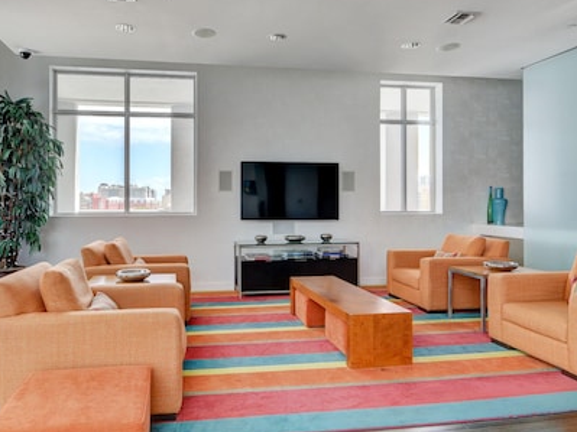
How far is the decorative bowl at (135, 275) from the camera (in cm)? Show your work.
Opposite edges: (115, 275), (151, 273)
True size ≈ 30.0 cm
Size in the image = √((151 - 115)² + (275 - 273)²) = 36 px
Focal length ≈ 450 px
Depth = focal length × true size / size in the image = 450 × 30.0 / 36 = 375.0 cm
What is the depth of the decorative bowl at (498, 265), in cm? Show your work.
Opposite edges: (483, 265), (518, 266)
True size ≈ 34.2 cm
Size in the image = √((518 - 483)² + (266 - 265)²) = 35 px
Depth = focal length × true size / size in the image = 450 × 34.2 / 35 = 439.7 cm
